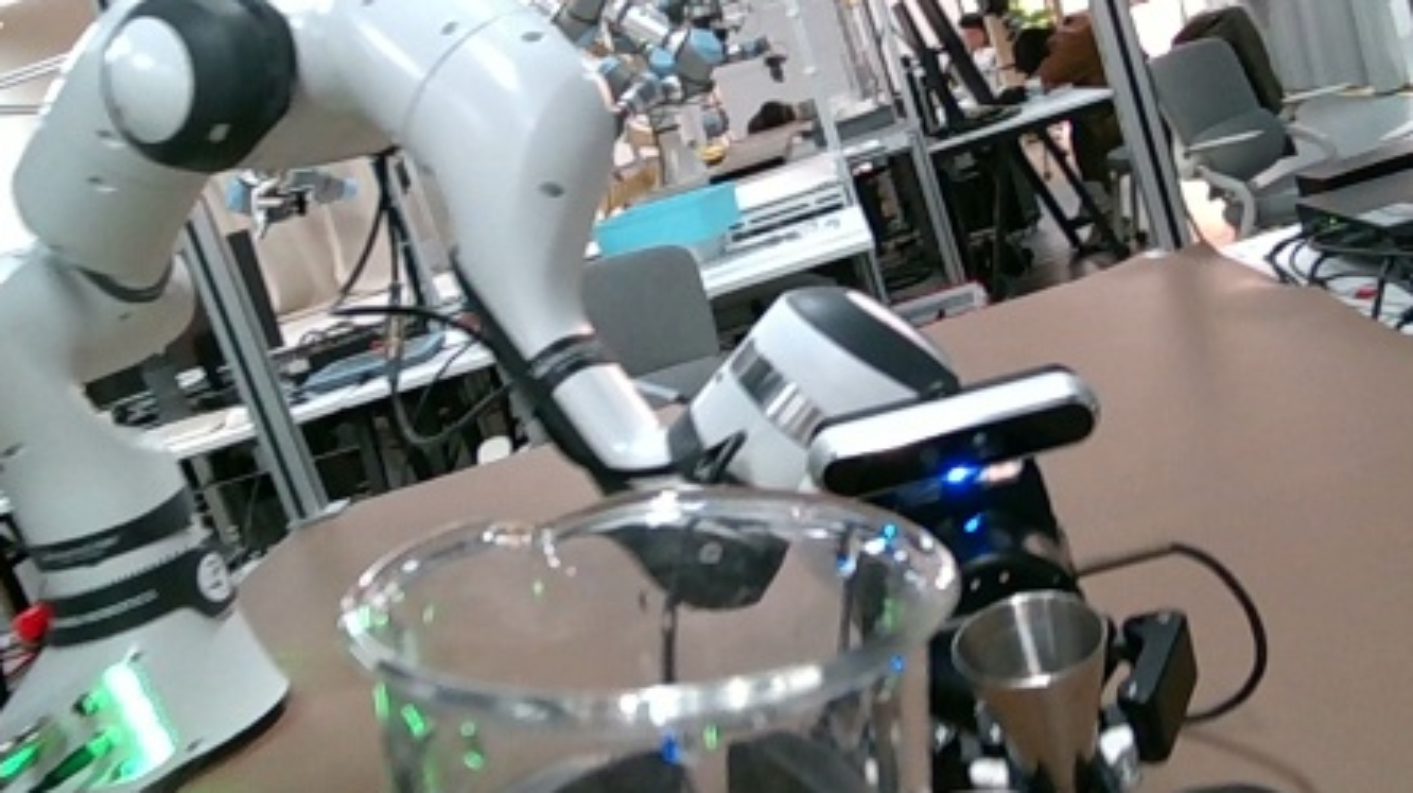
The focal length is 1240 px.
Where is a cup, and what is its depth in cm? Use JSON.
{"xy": [653, 699], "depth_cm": 10.0}
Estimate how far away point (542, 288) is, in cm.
62.5
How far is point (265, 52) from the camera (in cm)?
66.2
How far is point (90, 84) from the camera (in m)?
0.71
